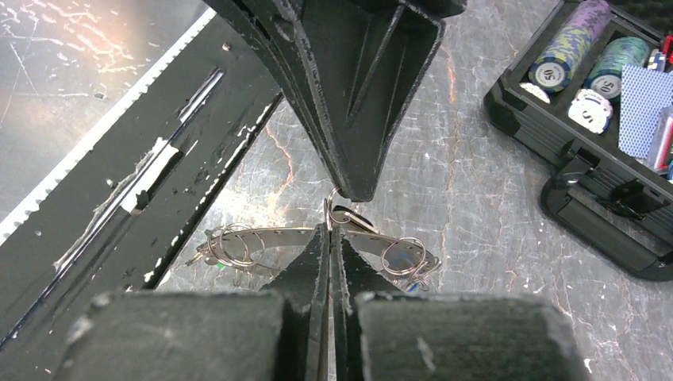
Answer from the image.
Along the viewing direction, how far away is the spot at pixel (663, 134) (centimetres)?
Its depth is about 32 cm.
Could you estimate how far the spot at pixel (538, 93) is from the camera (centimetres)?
Looks like 36 cm.
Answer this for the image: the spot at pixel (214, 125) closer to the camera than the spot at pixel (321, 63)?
No.
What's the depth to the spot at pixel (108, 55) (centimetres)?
Close to 35 cm.
